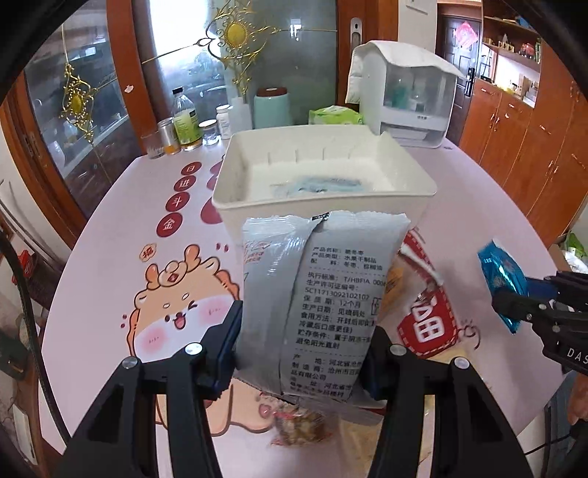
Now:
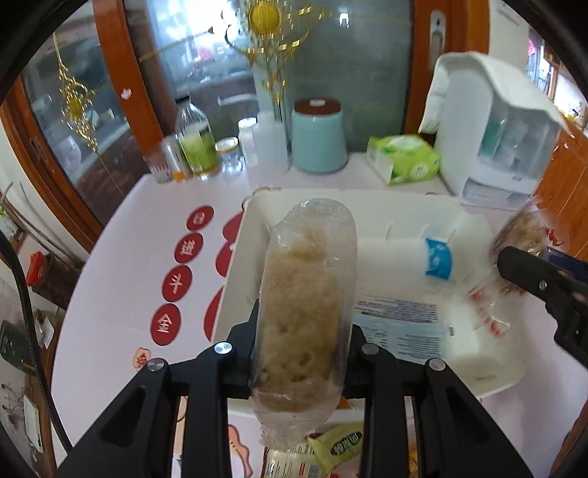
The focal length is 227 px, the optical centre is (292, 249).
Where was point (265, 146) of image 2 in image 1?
[236, 120]
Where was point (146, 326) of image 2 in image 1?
[152, 231]
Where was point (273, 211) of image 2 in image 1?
[247, 146]
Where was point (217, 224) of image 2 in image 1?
[204, 168]
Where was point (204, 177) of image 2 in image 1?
[190, 148]
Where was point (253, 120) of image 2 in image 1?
[226, 106]
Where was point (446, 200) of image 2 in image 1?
[358, 127]
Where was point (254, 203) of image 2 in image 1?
[234, 139]
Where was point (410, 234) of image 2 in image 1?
[340, 155]
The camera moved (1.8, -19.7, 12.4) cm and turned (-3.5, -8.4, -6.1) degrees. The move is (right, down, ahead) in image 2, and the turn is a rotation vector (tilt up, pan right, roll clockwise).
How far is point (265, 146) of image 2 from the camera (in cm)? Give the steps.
In image 1: (236, 120)
Lens distortion: too large to triangulate
Depth ≈ 39.8 cm
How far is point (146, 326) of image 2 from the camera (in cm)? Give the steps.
In image 1: (152, 231)
Lens distortion: too large to triangulate
Depth ≈ 27.1 cm
